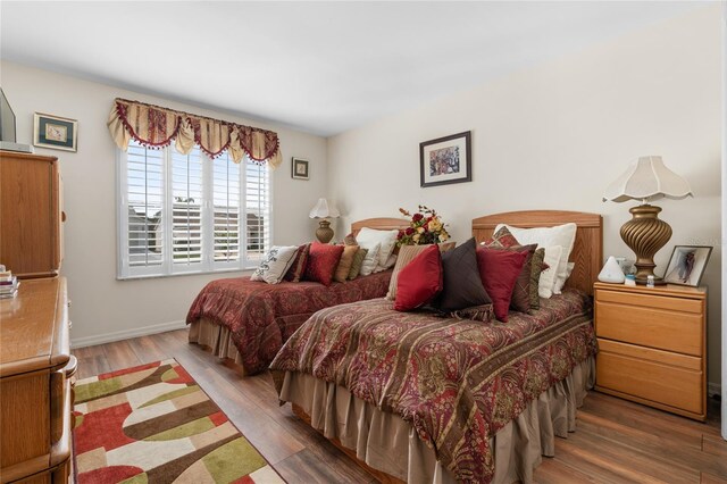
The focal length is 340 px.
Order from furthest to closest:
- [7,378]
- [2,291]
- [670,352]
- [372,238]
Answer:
[372,238] > [670,352] > [2,291] > [7,378]

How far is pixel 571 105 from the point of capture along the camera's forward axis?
2.82 meters

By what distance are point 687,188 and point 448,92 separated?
225 centimetres

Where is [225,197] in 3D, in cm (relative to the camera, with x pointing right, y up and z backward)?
(-169, 55, -420)

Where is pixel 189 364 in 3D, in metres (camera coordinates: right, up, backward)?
(-1.46, -1.02, -2.88)

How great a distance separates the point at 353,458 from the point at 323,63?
2901 mm

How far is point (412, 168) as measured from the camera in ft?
13.3

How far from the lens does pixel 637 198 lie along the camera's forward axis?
7.06 feet

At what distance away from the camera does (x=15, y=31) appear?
98.3 inches

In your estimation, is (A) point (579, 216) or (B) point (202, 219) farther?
(B) point (202, 219)

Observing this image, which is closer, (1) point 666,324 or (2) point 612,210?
(1) point 666,324

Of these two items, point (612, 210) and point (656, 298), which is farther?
point (612, 210)

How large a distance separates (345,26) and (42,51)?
2.48 m

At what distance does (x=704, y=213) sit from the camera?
224cm

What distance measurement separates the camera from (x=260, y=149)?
439cm

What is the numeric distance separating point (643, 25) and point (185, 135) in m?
4.21

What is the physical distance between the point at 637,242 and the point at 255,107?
12.6ft

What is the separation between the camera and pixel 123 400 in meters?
2.26

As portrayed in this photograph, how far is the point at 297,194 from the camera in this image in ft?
16.1

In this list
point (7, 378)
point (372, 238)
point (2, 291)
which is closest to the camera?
point (7, 378)

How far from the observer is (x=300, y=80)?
3.27 meters

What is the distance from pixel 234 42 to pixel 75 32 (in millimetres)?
1112

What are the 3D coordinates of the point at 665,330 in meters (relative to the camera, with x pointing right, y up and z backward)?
(1.79, -0.52, -2.04)
